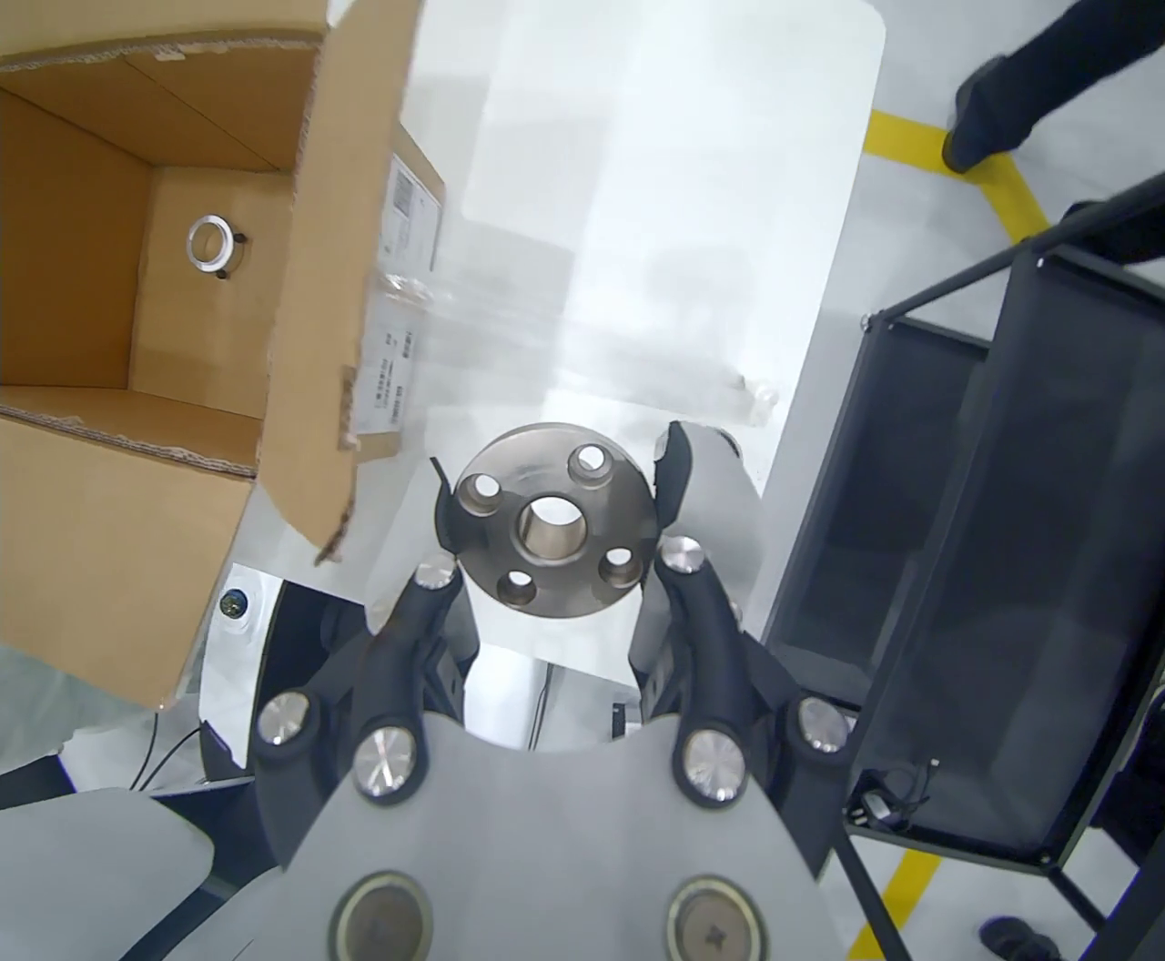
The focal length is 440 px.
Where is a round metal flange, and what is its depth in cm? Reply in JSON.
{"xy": [560, 545], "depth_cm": 11.5}
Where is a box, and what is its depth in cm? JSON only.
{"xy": [156, 385], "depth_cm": 39.9}
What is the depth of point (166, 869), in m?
0.31
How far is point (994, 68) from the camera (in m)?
0.69
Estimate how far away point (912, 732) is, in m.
0.54
